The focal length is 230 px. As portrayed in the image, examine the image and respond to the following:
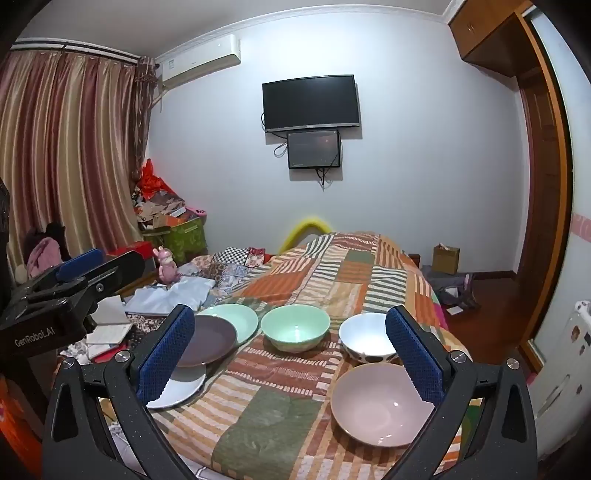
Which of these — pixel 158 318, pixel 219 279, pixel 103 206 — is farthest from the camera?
pixel 103 206

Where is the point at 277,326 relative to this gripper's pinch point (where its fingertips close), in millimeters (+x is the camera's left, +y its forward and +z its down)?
(26, 360, 145)

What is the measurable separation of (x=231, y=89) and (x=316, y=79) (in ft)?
2.475

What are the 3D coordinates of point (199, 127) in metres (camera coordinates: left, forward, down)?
(0.823, 1.790, -1.088)

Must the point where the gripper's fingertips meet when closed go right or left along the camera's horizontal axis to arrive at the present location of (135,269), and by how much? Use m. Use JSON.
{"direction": "left", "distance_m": 0.097}

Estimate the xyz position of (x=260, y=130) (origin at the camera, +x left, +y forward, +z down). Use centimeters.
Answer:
(22.5, 168.8, -93.8)

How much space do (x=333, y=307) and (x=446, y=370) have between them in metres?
0.572

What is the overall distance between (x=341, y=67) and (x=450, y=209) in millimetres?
1444

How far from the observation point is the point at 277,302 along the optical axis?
651 millimetres

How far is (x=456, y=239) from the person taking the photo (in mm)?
1566

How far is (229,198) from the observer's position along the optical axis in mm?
1934

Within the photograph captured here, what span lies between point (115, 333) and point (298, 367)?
77.0 cm

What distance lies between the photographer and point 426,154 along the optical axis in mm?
1436

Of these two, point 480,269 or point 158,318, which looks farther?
point 480,269

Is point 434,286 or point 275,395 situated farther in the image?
point 434,286

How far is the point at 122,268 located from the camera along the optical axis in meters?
0.111

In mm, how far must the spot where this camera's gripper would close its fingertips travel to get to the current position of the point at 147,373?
87

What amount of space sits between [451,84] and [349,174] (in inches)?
50.46

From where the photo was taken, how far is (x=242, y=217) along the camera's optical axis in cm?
195.9

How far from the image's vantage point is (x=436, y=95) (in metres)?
1.242

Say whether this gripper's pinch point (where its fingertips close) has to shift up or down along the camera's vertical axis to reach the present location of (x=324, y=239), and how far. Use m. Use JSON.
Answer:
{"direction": "up", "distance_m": 0.062}

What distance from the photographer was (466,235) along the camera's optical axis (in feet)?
5.015

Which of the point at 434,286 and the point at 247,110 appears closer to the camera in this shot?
the point at 434,286

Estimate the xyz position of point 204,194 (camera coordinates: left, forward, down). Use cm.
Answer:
(77.8, 198.0, -47.1)

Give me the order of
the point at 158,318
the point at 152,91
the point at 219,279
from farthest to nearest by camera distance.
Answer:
the point at 152,91 → the point at 219,279 → the point at 158,318

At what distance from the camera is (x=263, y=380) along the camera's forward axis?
13.73 inches

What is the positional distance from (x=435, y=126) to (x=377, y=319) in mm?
1699
